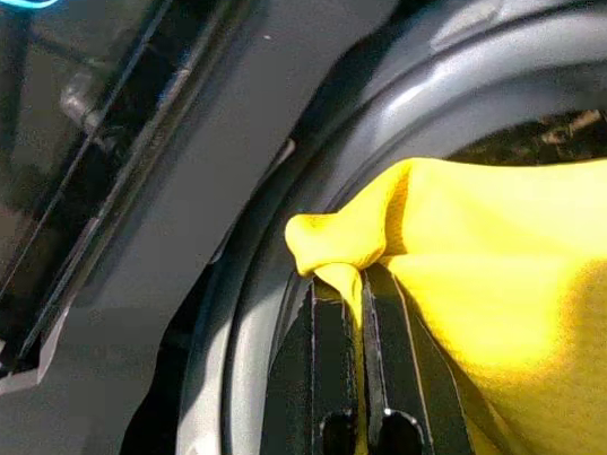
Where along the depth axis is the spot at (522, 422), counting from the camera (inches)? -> 3.3 in
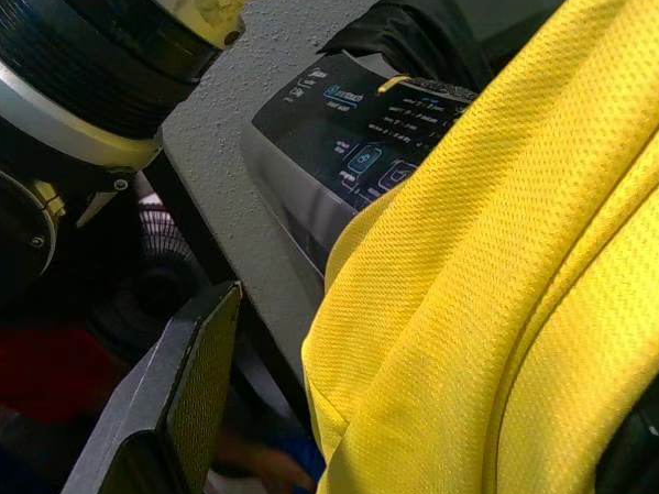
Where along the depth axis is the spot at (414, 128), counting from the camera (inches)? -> 8.9 in
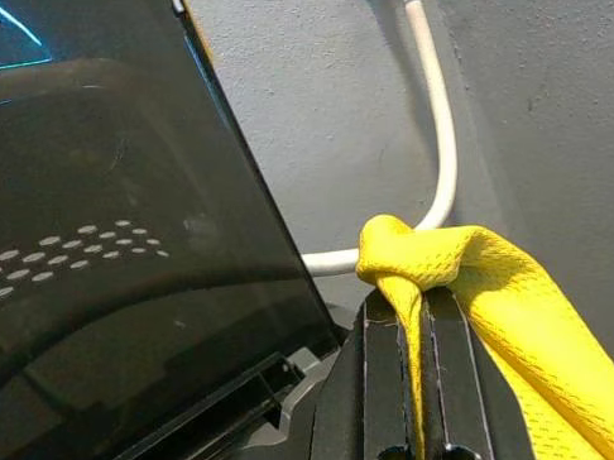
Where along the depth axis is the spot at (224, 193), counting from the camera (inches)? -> 13.5 in
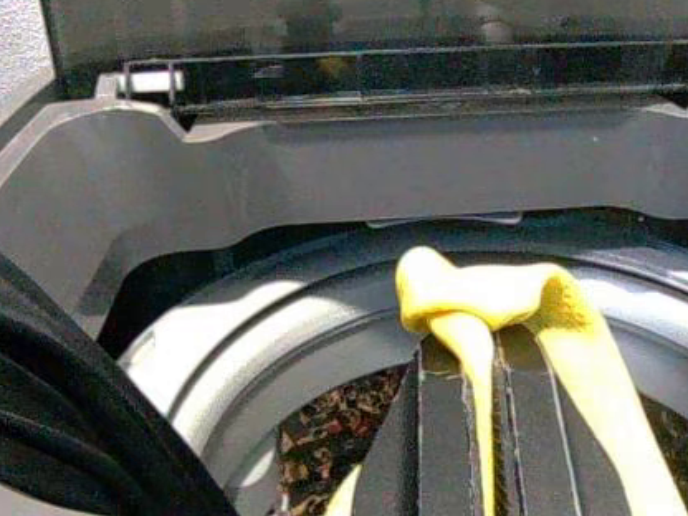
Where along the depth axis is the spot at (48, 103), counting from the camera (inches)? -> 13.9 in
